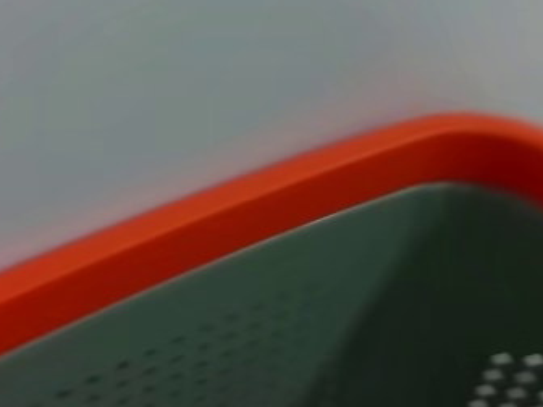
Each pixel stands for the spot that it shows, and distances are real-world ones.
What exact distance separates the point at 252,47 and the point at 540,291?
0.145 metres

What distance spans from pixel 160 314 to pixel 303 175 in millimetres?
59

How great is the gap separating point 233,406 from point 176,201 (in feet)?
0.355

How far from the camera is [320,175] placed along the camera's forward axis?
29.3cm

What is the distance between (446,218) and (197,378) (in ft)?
0.325

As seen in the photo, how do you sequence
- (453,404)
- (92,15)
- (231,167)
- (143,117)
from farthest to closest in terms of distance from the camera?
(453,404), (231,167), (143,117), (92,15)

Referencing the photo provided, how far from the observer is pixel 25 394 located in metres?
0.276

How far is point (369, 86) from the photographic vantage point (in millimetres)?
299

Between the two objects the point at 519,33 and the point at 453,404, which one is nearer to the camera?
the point at 519,33

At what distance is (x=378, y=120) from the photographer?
31.5cm

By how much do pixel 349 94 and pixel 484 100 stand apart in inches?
2.88

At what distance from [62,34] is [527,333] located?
210mm

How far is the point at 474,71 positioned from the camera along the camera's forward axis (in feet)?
1.091

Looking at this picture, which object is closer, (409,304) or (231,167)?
(231,167)

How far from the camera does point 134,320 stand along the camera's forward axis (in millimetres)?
285

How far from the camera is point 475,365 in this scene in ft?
1.235

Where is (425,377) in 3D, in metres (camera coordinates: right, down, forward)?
(0.059, 0.067, 0.389)

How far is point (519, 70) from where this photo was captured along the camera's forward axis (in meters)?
0.352

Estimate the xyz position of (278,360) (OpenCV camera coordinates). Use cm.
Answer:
(0.2, 5.6, 35.1)

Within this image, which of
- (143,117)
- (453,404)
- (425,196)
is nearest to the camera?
(143,117)

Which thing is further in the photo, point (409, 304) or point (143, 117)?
point (409, 304)

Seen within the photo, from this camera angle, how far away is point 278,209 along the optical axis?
0.956 feet

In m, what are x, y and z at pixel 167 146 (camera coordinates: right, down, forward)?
(-0.028, -0.015, 0.260)
